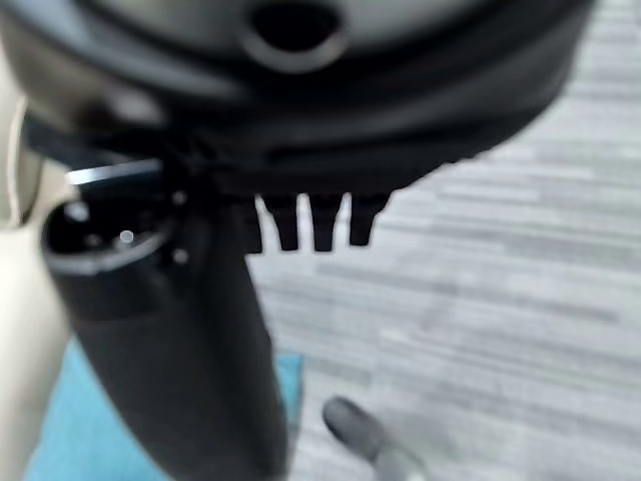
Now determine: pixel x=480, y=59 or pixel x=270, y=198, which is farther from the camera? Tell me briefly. The more distant is pixel x=270, y=198.
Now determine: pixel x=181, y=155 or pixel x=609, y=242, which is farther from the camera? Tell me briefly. The more distant is pixel x=609, y=242.
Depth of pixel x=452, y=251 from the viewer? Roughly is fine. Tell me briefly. 69 centimeters.
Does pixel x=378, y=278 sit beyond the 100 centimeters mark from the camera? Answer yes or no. No.
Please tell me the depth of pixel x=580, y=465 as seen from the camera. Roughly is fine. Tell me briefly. The camera is 50 centimeters from pixel x=580, y=465.
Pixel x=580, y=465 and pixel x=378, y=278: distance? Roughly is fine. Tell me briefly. It comes to 47 centimeters.
